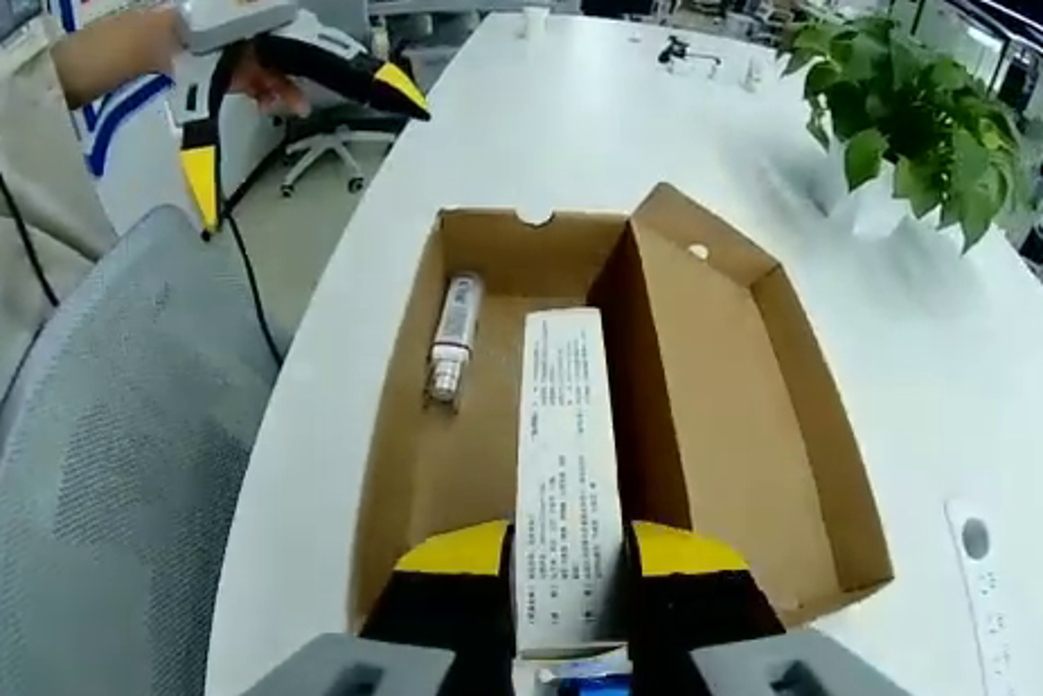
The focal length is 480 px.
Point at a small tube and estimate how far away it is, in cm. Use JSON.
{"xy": [453, 338], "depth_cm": 34.1}
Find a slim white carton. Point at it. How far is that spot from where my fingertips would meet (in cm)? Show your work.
Where the fingertips would meet: at (611, 512), depth ≈ 12.8 cm
Slim white carton: at (566, 462), depth ≈ 12.8 cm
Ahead = object depth − fingertip depth = 12.8 − 12.8 = 0.0 cm
Right of the fingertips ≈ -1.3 cm
Down from the fingertips ≈ -1.5 cm
Straight-line distance = √(ahead² + right² + down²) = √(0.0² + (-1.3)² + (-1.5)²) = 2.0 cm
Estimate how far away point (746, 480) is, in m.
0.25
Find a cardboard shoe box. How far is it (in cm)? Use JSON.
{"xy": [625, 406], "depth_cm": 32.2}
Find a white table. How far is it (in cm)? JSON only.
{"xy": [976, 372], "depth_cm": 40.8}
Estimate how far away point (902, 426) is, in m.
0.35
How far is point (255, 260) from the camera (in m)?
1.54
